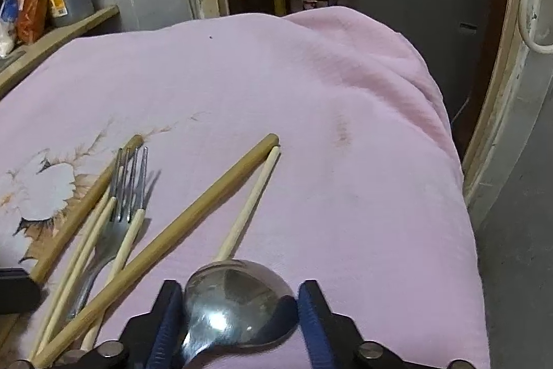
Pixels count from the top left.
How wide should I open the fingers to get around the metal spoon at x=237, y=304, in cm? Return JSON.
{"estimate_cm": 4.0}
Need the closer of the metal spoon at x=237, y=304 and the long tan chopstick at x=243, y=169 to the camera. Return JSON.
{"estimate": "metal spoon"}
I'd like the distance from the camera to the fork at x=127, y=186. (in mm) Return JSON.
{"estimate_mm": 181}
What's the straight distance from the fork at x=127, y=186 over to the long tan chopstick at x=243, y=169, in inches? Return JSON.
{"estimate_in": 2.7}
